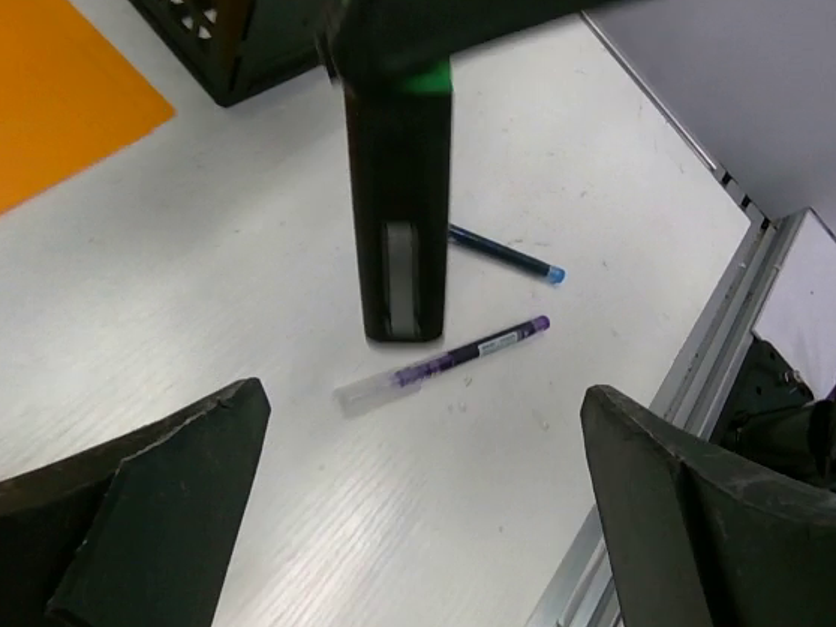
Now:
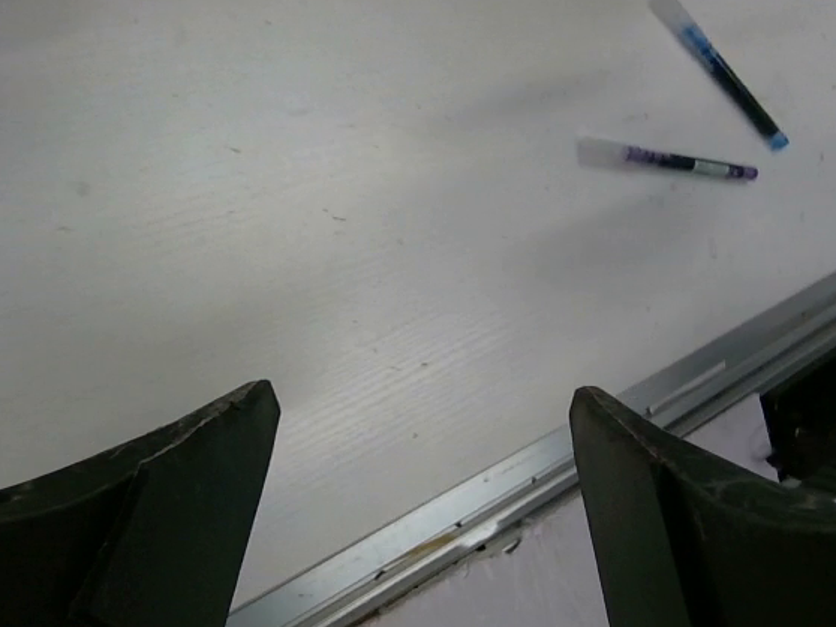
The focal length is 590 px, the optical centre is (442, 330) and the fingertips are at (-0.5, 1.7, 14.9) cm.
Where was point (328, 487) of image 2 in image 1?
out of view
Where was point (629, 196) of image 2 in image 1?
[427, 415]
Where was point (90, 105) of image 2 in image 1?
out of view
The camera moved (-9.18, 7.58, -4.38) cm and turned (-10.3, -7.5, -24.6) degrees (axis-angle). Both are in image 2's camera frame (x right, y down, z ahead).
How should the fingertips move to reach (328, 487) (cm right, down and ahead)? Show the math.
Match in image 1: out of view, so can't triangulate
Estimated depth ~ 29.4 cm
Right of the camera = (x - centre x) * depth / focal length = (328 - 442) * 29.4 / 590 = -5.7 cm
Down from the camera = (y - centre y) * depth / focal length = (487 - 330) * 29.4 / 590 = 7.8 cm
Offset = (right, down, depth) - fingertips = (-5.7, 7.8, 29.4) - (-0.5, 1.7, 14.9) = (-5.2, 6.1, 14.5) cm
Would the fingertips close on that exact spot? no
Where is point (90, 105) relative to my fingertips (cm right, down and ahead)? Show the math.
Match in image 1: out of view, so can't triangulate
Estimated depth ~ 25.0 cm
Right of the camera ~ -15.1 cm
Down from the camera ~ -9.7 cm
Offset = (right, down, depth) - fingertips = (-15.1, -9.7, 25.0) - (-0.5, 1.7, 14.9) = (-14.6, -11.4, 10.1) cm
Would the fingertips close on that exact spot? no
